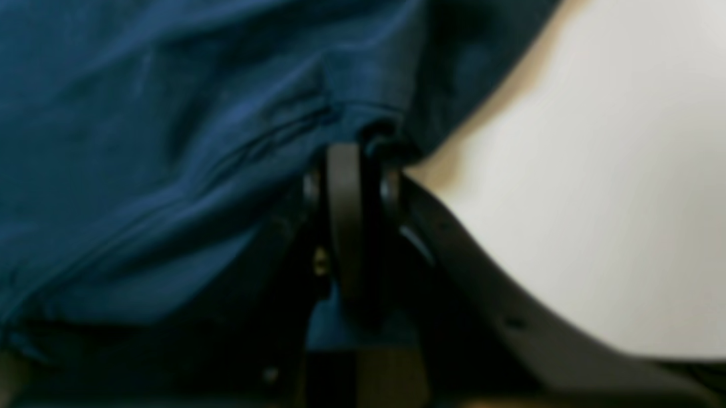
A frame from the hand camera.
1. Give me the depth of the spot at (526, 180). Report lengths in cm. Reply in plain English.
The depth is 11.2 centimeters.
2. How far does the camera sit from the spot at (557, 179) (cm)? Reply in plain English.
Maybe 11.1 centimeters.
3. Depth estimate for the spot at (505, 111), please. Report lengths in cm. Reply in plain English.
The depth is 11.3 centimeters.
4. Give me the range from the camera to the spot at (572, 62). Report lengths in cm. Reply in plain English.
11.1 centimeters, roughly.
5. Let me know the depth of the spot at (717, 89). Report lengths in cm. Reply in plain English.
Around 10.5 centimeters.
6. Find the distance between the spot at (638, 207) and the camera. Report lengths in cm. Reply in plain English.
That's 10.9 centimeters.
